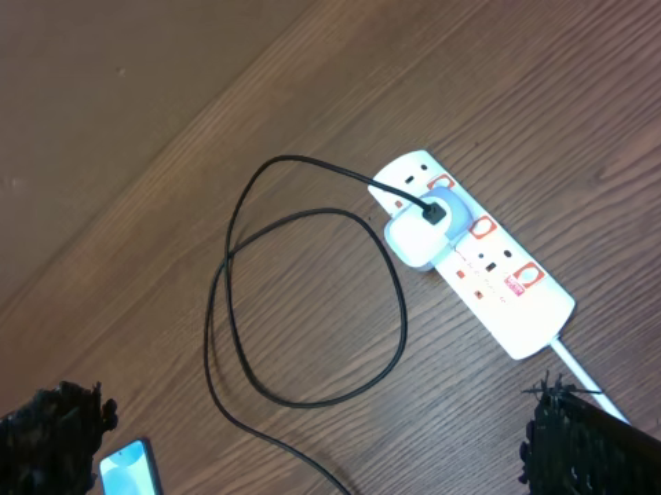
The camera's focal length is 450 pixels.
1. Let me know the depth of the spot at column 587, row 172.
15.1 inches.
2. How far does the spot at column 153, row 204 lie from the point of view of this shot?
22.9 inches.
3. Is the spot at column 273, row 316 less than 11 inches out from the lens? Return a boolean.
False
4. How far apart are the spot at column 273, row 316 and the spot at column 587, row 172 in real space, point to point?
12.8 inches.
